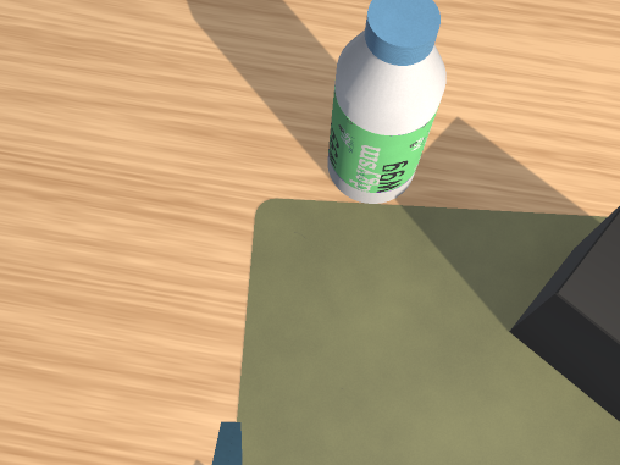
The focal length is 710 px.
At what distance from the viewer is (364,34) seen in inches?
11.92

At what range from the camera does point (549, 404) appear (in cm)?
36.0

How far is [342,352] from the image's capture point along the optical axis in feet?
1.207

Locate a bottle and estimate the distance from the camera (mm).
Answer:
[386, 97], 304 mm

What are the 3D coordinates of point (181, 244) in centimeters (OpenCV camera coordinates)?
(-7.0, 0.7, 38.8)

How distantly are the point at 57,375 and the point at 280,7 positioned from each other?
253mm

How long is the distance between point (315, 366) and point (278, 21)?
0.217 m

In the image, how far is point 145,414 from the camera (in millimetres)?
355

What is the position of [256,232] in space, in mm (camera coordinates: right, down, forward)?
(-29, 0, 391)

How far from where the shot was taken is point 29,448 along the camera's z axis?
0.349 metres

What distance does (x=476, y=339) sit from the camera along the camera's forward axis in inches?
14.62

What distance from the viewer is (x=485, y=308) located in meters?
0.378

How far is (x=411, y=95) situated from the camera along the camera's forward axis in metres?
0.305
